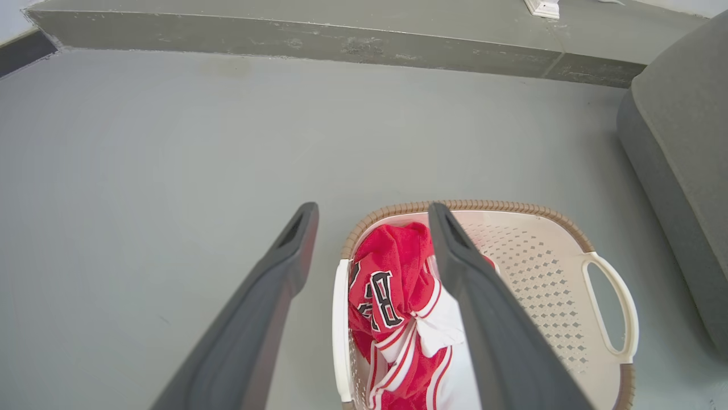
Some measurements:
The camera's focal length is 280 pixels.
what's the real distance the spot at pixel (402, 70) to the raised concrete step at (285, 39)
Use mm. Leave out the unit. 241
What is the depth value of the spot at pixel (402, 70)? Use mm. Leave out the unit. 583
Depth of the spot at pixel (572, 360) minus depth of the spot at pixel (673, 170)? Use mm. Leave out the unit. -119
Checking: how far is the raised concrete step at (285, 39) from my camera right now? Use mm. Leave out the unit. 519
